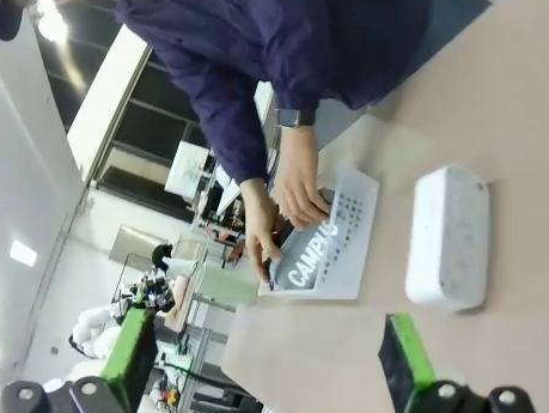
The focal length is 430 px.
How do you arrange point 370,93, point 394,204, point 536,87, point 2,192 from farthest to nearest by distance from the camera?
1. point 2,192
2. point 370,93
3. point 394,204
4. point 536,87

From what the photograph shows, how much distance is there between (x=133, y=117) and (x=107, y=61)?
42.82 inches

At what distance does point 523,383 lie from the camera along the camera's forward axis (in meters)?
0.296

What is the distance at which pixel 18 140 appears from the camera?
10.565 feet

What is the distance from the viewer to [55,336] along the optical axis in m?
4.631

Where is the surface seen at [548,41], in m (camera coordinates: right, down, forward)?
(0.296, -0.170, 0.373)

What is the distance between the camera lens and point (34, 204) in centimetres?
395.4

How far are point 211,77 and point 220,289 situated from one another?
0.544 m

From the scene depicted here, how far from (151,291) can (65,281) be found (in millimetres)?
3047

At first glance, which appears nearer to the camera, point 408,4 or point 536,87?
point 536,87

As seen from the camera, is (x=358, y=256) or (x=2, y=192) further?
(x=2, y=192)

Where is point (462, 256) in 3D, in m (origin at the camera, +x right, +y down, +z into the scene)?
(0.178, 0.048, 0.381)

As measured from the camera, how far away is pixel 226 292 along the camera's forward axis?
3.652ft

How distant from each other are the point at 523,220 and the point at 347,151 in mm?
503

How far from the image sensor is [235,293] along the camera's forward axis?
111.8 cm

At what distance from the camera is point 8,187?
325.1 cm

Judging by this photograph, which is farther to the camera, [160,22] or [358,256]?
[160,22]

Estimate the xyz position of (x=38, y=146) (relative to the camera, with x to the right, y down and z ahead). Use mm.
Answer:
(-2271, -564, 3720)

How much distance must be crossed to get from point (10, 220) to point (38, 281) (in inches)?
59.44

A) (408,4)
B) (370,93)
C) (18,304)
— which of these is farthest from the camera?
(18,304)

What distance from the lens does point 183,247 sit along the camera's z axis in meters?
2.556

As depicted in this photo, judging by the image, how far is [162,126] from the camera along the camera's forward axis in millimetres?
5816

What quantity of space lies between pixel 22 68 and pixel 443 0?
3332 millimetres
